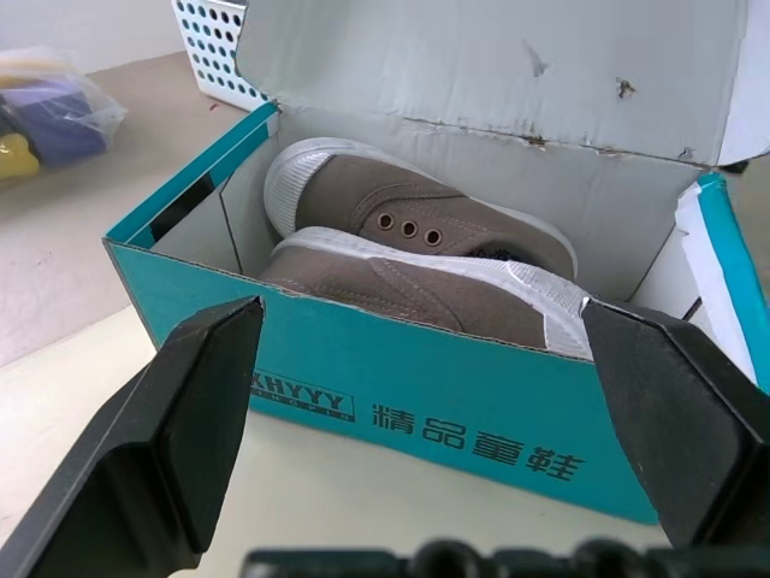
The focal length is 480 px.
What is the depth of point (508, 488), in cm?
19.1
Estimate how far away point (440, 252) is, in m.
0.22
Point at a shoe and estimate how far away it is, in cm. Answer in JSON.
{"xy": [335, 183], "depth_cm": 23.3}
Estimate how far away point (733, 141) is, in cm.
19.3
